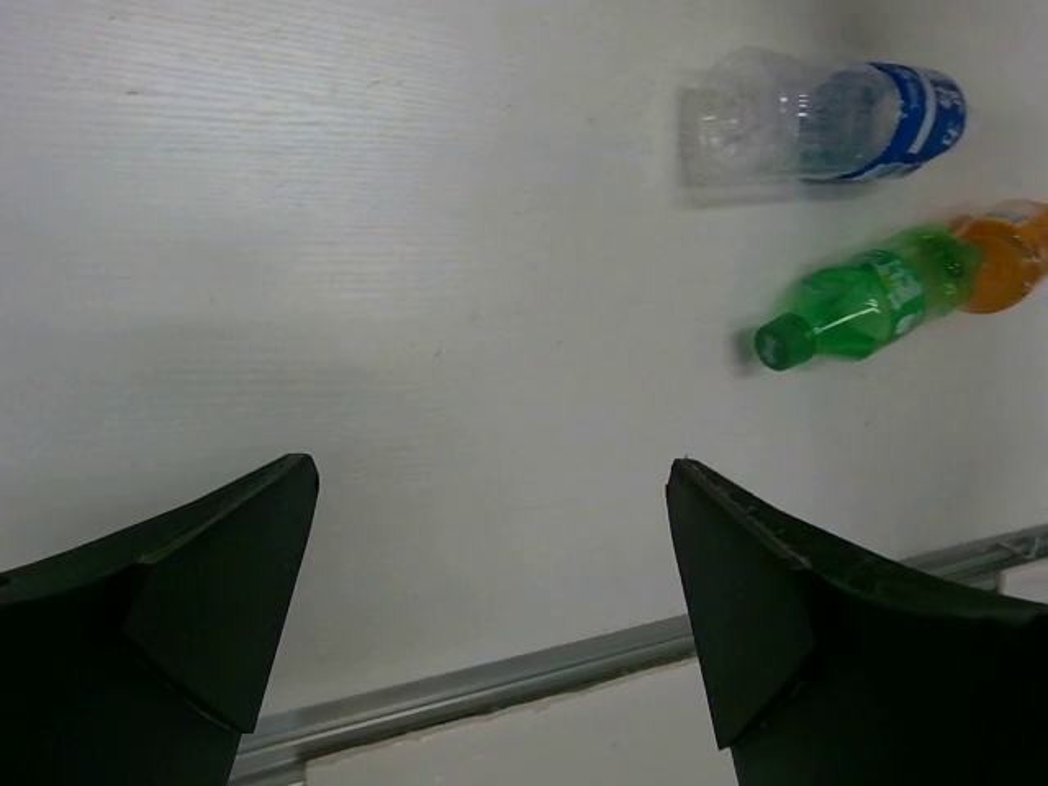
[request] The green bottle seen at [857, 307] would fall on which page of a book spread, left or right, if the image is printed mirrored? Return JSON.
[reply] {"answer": "left"}
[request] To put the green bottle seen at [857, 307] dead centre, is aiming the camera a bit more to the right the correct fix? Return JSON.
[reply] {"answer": "yes"}
